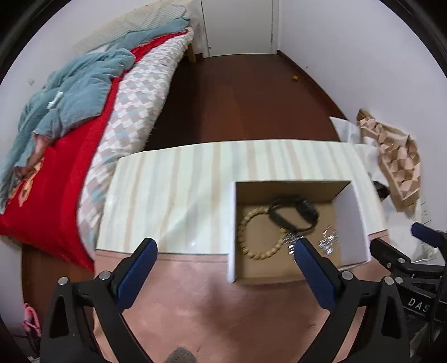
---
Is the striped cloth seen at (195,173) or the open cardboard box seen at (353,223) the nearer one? The open cardboard box.
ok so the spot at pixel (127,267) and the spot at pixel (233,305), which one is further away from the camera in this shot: The spot at pixel (233,305).
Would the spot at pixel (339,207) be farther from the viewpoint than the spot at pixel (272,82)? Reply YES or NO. NO.
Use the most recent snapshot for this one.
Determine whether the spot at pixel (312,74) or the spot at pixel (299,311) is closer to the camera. The spot at pixel (299,311).
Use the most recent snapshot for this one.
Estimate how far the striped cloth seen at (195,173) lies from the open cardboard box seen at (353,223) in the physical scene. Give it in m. 0.27 metres.
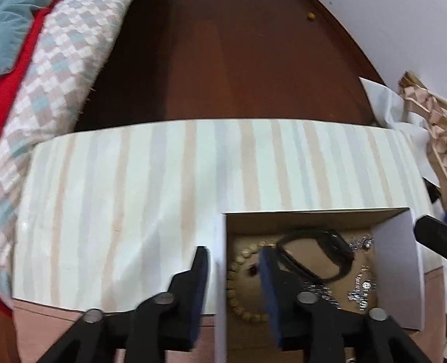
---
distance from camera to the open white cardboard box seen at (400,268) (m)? 0.17 metres.
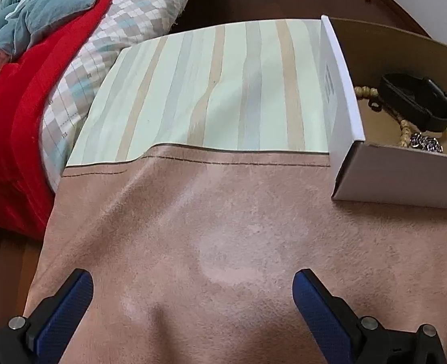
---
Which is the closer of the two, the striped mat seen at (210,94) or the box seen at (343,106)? The box.
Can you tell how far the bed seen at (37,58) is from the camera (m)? 0.29 metres.
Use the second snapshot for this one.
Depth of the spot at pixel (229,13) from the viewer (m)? 1.16 metres.
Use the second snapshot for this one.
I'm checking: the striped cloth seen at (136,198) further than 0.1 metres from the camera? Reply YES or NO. YES.
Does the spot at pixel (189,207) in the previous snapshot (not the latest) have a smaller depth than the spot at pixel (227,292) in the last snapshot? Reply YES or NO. NO.
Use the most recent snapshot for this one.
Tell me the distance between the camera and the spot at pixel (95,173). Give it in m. 0.21 metres.
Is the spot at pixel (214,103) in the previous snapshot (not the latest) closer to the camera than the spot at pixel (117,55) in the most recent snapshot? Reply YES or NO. NO.
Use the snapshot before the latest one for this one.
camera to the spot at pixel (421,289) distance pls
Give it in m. 0.14 metres.
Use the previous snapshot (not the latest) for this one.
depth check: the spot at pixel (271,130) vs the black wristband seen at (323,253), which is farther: The spot at pixel (271,130).
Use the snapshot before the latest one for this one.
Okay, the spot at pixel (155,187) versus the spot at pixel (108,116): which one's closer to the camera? The spot at pixel (155,187).
